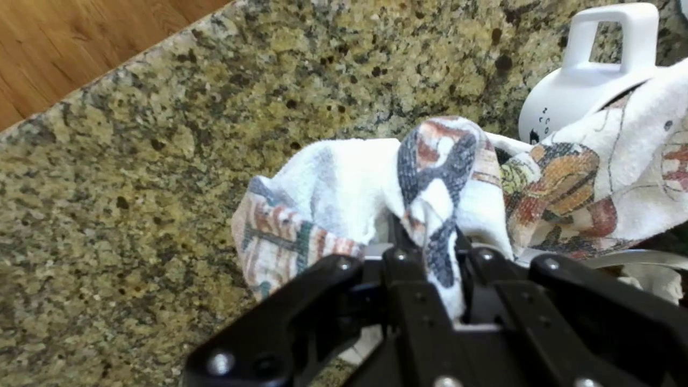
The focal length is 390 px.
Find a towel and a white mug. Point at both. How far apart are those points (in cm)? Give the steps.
Towel: at (441, 184), depth ≈ 14.2 cm
White mug: at (583, 85), depth ≈ 22.7 cm
Difference across the image ≈ 11.9 cm
Depth difference = 22.7 − 14.2 = 8.5 cm
Straight-line distance = √(difference across the image² + depth difference²) = √(11.9² + 8.5²) = 14.6 cm
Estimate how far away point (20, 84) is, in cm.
83.1
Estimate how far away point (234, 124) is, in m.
0.291
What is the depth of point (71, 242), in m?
0.331
